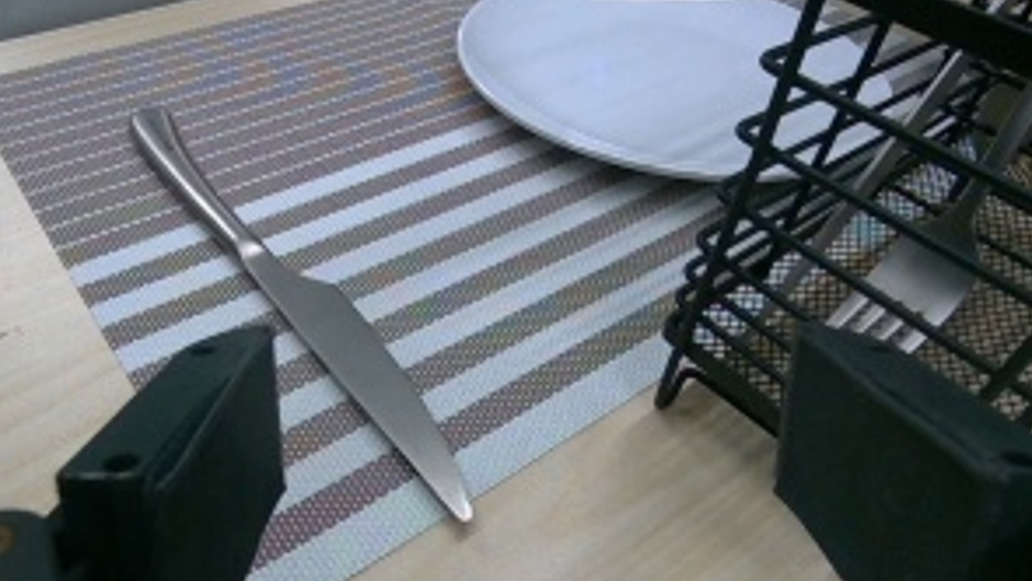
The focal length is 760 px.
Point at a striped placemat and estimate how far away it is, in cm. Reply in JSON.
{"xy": [505, 246], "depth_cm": 27.8}
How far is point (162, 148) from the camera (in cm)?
29.7
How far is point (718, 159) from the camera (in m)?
0.320
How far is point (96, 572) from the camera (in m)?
0.067
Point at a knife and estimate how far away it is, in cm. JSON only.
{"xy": [313, 302], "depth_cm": 24.4}
